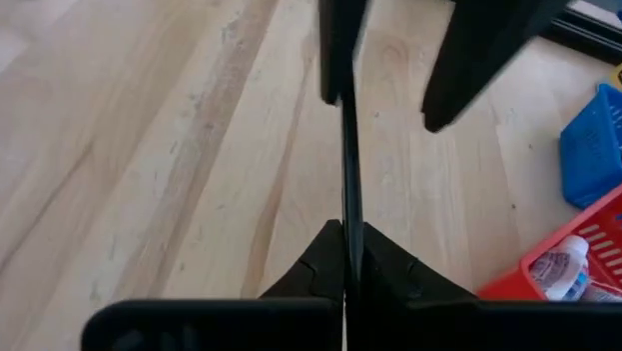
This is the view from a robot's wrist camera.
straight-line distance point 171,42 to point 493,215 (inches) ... 11.3
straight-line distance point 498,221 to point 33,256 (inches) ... 11.8
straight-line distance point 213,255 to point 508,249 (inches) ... 8.4
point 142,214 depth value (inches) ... 7.1
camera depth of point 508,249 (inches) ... 9.5
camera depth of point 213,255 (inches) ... 7.1
